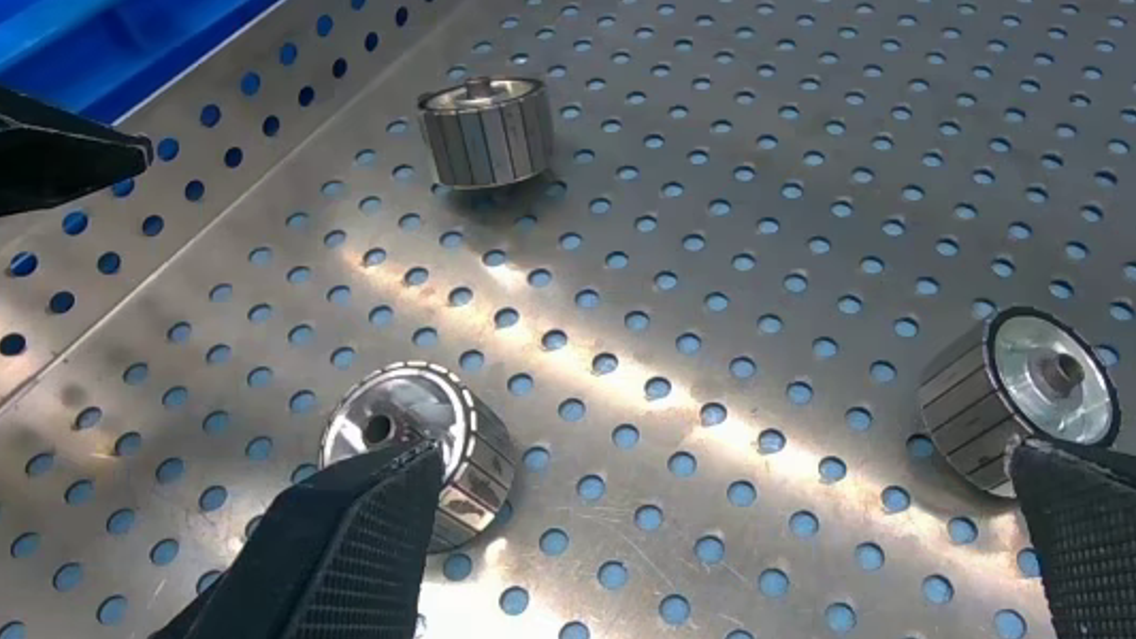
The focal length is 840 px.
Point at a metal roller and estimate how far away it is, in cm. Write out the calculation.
Pixel: (487, 126)
Opposite edges: (427, 140), (552, 122)
Apparent span = sqrt((552 - 427)^2 + (140 - 122)^2) = 126 px
True span: about 3.5 cm
Depth = focal length * true span / apparent span = 840 * 3.5 / 126 = 23.3 cm
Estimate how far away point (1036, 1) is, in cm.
30.4
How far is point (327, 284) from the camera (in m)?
0.238
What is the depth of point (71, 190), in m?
0.151
